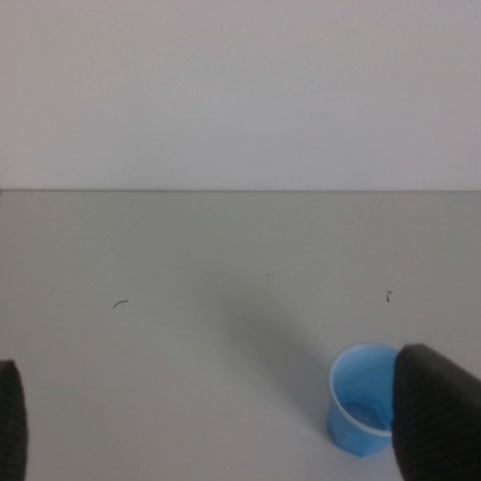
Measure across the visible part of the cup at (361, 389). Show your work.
True span ~ 8.8 cm
Edge pixels: (357, 454), (364, 344)
Span in pixels = sqrt((364 - 357)**2 + (454 - 344)**2) = 110 px
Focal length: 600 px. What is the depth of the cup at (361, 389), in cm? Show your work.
Distance = focal length * true span / span in pixels = 600 * 8.8 / 110 = 48.0 cm
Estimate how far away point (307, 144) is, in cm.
61.9
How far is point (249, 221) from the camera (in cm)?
64.4
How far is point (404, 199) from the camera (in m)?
0.663
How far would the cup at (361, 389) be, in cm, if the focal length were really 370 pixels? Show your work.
Distance = focal length * true span / span in pixels = 370 * 8.8 / 110 = 29.6 cm
